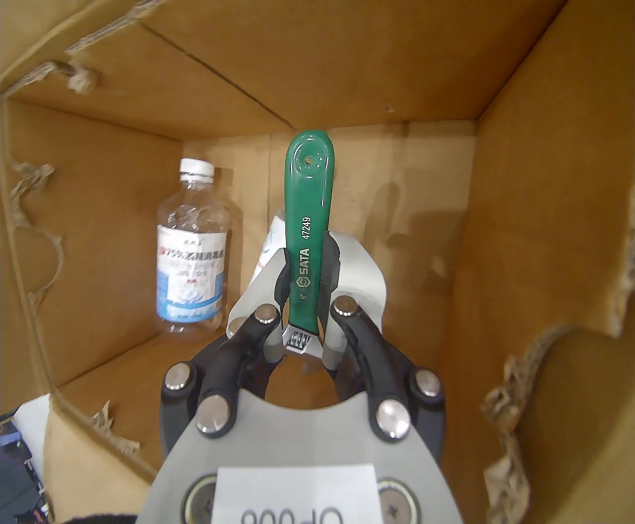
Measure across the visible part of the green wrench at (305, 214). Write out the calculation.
True size: about 10.6 cm
Opposite edges: (296, 327), (312, 130)
Size in pixels = sqrt((312 - 296)^2 + (327 - 130)^2) = 198 px
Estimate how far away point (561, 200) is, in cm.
6.3
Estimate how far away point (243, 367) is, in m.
0.071
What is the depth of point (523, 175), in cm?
8.8
